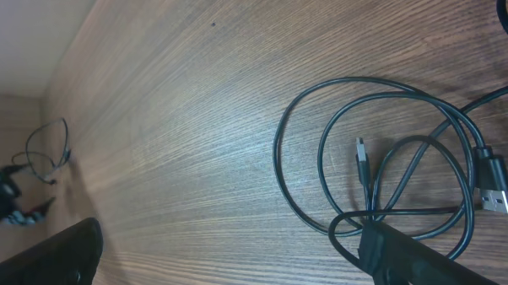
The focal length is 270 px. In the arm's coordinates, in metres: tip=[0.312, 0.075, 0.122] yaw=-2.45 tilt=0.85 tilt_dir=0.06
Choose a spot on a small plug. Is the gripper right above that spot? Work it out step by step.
Small plug: pixel (492, 184)
Spot straight below the gripper: (361, 187)
Gap right in the image ≈ 0.066 m
Gap up in the image ≈ 0.011 m
Image right, in the arm's axes = (cos(yaw), sin(yaw)) = (cos(-2.45), sin(-2.45)) = (-0.770, -0.638)
Image up, in the arm's axes = (-sin(yaw), cos(yaw)) = (0.638, -0.770)
Move = gap right * image right + gap up * image up = 0.066 * (-0.770, -0.638) + 0.011 * (0.638, -0.770) = (-0.044, -0.051) m
Target = tip + move = (0.312, 0.075) + (-0.044, -0.051) = (0.268, 0.024) m
Length of the move = sqrt((-0.044)^2 + (-0.051)^2) = 0.067 m
Lined up (within 0.02 m)? 0.067 >= 0.02, so no
